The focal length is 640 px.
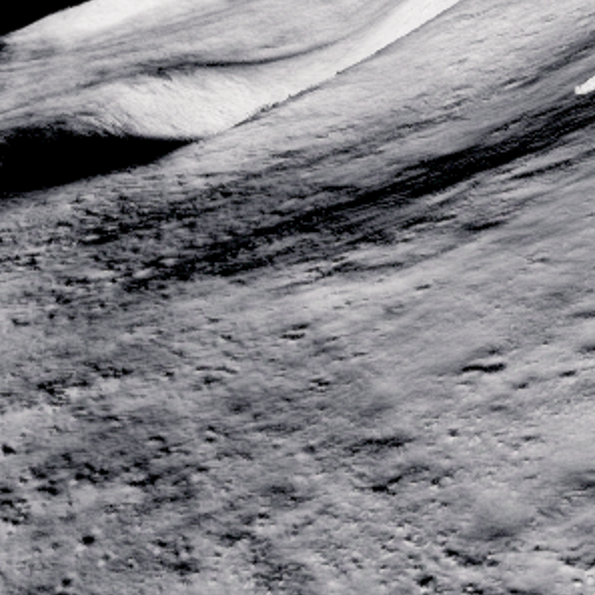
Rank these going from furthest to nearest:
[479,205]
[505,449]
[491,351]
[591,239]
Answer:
[479,205] > [591,239] > [491,351] > [505,449]

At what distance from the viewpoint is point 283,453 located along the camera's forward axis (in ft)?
39.9

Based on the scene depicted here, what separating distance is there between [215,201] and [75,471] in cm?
2781

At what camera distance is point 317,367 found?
14.7 m

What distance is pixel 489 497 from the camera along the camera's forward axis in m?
8.70

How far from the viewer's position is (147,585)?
1059 centimetres

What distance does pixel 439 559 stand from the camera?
8.19 metres

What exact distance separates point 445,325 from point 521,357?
2525 mm

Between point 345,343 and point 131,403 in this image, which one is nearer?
point 345,343

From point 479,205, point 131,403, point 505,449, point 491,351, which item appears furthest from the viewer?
point 479,205

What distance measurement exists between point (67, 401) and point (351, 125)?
33.0 m

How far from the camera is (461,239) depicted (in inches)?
675

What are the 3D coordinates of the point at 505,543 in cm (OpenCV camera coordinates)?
(275, 324, 790)

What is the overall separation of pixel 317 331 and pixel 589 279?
694 cm

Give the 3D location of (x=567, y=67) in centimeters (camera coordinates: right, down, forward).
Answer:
(1410, -1177, 3332)

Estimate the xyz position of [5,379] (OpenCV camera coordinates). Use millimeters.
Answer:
(-10225, 3035, 23638)

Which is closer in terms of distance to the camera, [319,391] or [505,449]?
[505,449]

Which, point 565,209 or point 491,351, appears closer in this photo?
point 491,351

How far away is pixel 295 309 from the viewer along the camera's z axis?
1872 centimetres

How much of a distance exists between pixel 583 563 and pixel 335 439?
542cm

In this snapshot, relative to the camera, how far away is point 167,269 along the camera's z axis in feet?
97.4

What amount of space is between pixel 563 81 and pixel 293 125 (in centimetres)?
2535

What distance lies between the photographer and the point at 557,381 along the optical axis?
10006 millimetres
